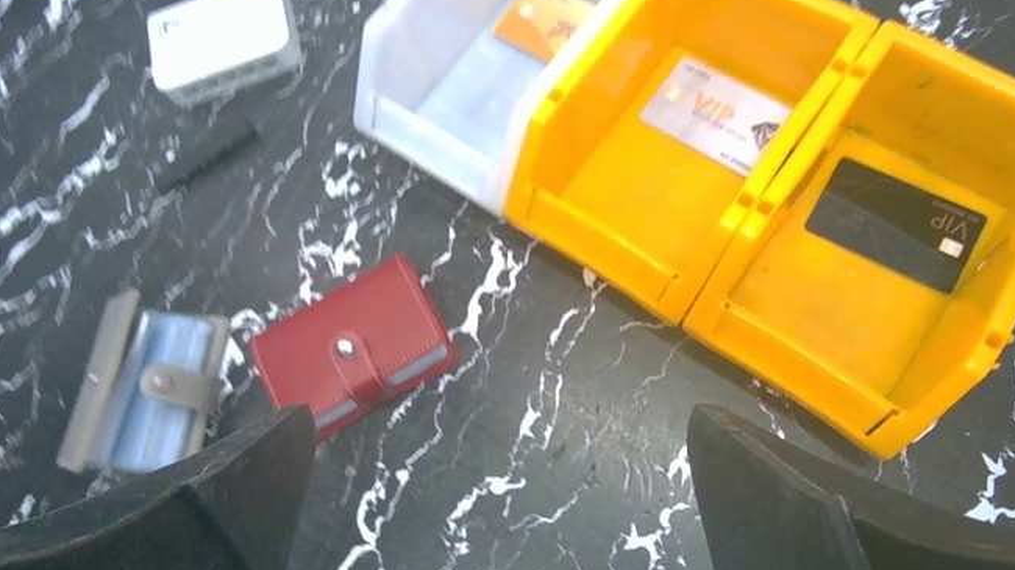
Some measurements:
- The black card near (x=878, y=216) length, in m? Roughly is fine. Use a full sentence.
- The maximum extent of the black card near (x=878, y=216) is roughly 0.09m.
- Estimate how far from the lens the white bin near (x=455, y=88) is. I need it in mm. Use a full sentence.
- The distance from the camera to the white bin near (x=455, y=88) is 460mm.
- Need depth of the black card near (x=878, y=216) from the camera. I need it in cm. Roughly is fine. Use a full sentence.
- In camera coordinates, the black card near (x=878, y=216) has a depth of 39cm.
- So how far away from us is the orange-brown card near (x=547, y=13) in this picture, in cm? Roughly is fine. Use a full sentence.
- From the lens, the orange-brown card near (x=547, y=13) is about 46cm away.
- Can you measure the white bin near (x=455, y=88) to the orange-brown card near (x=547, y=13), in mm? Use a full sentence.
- The vector from the white bin near (x=455, y=88) to the orange-brown card near (x=547, y=13) has a length of 81mm.
